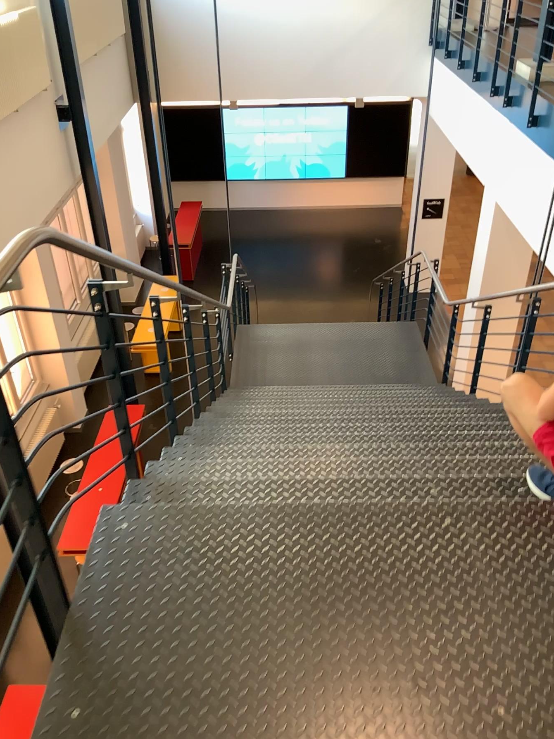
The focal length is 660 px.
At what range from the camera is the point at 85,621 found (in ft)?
5.67

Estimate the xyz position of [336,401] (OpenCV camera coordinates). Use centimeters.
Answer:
(43, 23, 480)

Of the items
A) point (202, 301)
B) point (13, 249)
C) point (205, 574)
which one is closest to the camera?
point (13, 249)

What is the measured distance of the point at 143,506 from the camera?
2083 mm

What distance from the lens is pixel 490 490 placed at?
7.51ft

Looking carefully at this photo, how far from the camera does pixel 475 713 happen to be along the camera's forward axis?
59.8 inches

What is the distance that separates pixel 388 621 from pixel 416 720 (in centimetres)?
26

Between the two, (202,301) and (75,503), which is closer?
(75,503)

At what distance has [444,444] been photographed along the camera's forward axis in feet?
10.4

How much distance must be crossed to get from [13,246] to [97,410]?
3.82ft

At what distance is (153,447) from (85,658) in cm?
155

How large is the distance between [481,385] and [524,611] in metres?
3.26

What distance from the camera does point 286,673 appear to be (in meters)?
1.60

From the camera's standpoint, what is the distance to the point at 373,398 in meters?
4.93

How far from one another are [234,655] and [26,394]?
0.90 m

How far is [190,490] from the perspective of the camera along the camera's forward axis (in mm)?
2203

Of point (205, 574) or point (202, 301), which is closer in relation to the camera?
point (205, 574)

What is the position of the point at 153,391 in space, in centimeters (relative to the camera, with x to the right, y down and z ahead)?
(-62, 11, 332)

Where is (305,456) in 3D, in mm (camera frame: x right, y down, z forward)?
(123, 382, 2879)

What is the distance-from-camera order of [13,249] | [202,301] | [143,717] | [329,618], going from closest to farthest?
[13,249], [143,717], [329,618], [202,301]

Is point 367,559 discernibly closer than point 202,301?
Yes

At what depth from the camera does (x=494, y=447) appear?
3.03 meters

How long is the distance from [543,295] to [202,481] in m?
2.91
